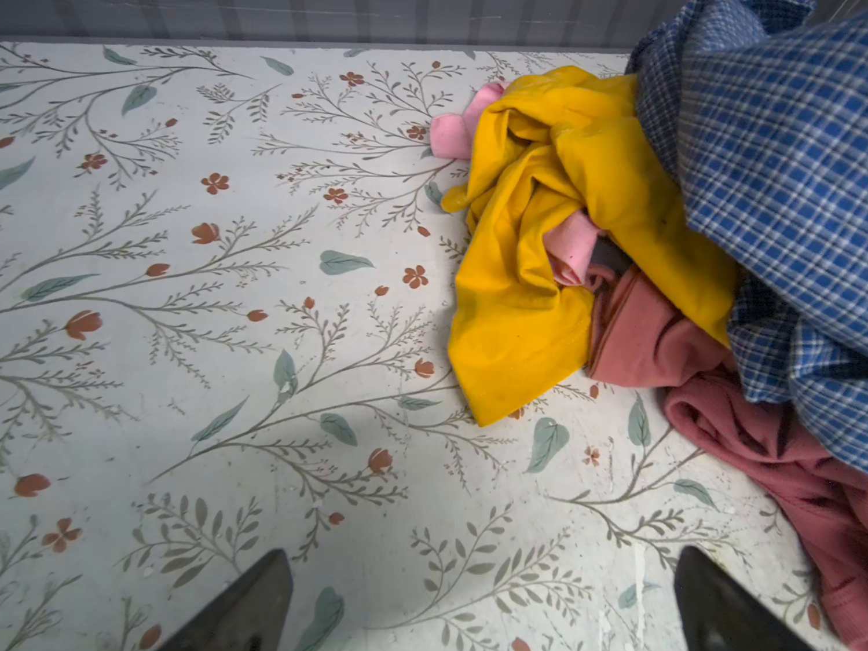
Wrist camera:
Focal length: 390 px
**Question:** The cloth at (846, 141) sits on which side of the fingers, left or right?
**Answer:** right

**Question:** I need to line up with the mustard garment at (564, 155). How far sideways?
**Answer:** right: 4.6 centimetres

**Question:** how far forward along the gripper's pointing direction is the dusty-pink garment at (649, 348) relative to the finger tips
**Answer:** approx. 13.4 centimetres

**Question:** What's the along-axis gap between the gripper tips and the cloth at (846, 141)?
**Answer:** approx. 7.6 centimetres

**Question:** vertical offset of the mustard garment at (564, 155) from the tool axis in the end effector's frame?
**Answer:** up: 8.0 centimetres

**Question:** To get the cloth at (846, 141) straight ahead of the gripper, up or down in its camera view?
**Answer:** up

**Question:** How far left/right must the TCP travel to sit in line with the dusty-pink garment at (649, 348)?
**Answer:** right: 9.8 centimetres

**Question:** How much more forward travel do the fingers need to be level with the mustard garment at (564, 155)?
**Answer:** approx. 15.9 centimetres

